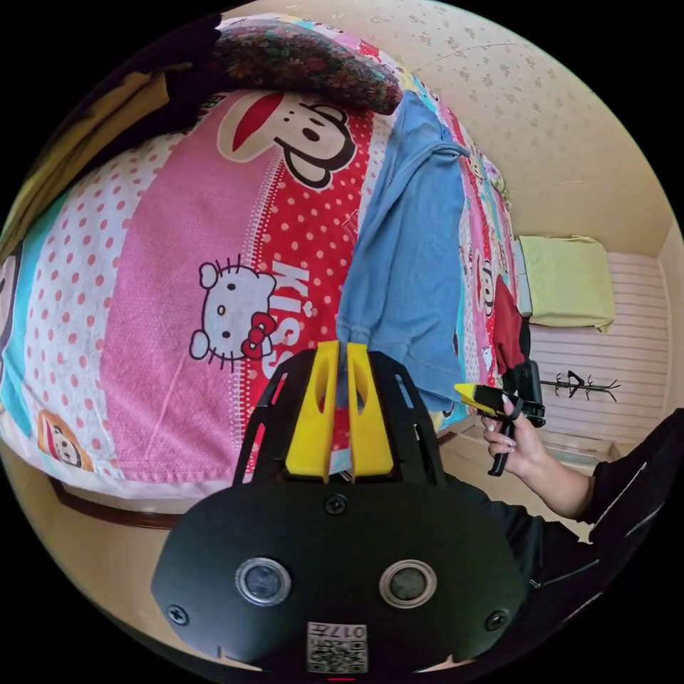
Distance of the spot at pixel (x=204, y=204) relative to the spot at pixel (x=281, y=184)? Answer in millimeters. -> 73 mm.
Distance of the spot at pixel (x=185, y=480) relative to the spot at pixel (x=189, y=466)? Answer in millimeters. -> 16 mm.
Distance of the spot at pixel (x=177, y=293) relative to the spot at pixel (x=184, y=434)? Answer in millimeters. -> 99 mm.
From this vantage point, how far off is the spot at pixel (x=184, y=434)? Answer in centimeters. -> 10.8 cm.
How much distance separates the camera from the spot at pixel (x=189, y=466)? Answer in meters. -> 0.109 m.
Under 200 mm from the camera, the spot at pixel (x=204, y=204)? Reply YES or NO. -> YES.
